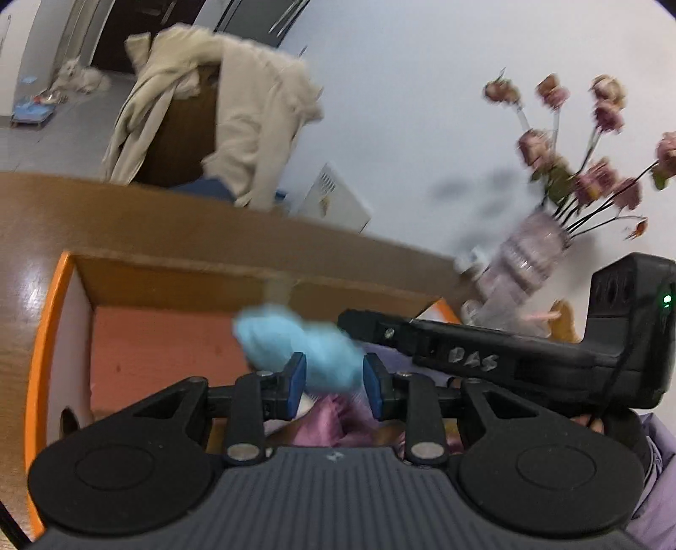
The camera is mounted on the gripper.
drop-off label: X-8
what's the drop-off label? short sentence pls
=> The drop-off label is X-8.
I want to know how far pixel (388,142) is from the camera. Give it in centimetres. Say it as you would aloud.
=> one hundred seven centimetres
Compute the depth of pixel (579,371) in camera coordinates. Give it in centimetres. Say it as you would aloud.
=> nine centimetres
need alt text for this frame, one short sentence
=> A black gripper in front of an open box with a fluffy light blue item inside.
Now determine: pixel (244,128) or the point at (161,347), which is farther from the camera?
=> pixel (244,128)
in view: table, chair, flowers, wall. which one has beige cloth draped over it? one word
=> Chair
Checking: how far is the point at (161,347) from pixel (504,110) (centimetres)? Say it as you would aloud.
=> ninety-six centimetres
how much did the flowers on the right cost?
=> Can't tell from the photo.
